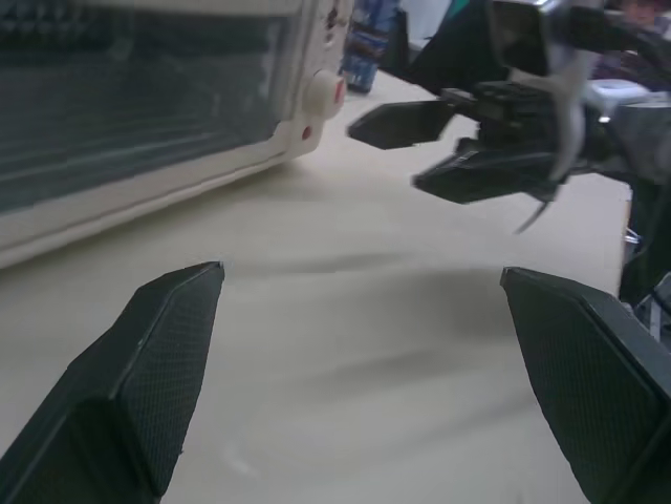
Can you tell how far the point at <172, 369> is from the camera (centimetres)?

7.1 cm

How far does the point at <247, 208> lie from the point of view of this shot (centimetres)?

28.5 cm

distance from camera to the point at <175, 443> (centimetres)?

7.2 cm

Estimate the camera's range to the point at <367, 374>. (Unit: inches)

8.0 in

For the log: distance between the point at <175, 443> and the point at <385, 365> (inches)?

5.9 in

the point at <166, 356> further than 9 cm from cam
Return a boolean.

false

